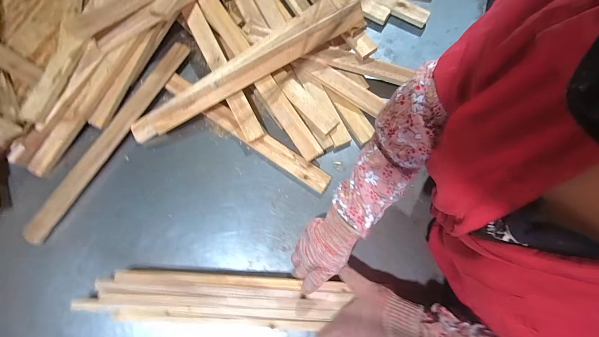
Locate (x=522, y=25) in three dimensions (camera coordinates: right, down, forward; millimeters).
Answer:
(154, -98, 188)

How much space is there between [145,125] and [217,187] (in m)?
0.199

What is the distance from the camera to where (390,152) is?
38.7 centimetres

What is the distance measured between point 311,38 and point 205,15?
25.9 centimetres

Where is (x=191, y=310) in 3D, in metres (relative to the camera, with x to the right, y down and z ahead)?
(-0.183, 0.240, 0.462)

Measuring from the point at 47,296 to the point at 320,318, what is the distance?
1.633 feet

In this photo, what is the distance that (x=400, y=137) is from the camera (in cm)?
37.2

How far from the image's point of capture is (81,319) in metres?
0.485

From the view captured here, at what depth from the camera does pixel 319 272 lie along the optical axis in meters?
0.431

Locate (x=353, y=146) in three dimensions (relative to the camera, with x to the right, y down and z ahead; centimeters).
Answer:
(11.5, -4.6, 58.1)

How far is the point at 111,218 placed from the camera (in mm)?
537

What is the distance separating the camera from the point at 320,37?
1.791 ft

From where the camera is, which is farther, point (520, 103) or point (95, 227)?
point (95, 227)

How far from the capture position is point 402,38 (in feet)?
2.206

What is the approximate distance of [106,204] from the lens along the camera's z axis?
54.3 centimetres

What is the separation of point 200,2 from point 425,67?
0.523 metres

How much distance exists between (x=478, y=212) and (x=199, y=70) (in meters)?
0.648

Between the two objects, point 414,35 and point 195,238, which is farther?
point 414,35

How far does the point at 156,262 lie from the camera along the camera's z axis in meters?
0.512

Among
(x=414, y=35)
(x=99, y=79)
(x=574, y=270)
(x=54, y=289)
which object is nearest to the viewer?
(x=574, y=270)

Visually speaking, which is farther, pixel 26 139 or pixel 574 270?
pixel 26 139

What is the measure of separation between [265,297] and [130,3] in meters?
0.652

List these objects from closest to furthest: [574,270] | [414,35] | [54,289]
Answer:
[574,270], [54,289], [414,35]
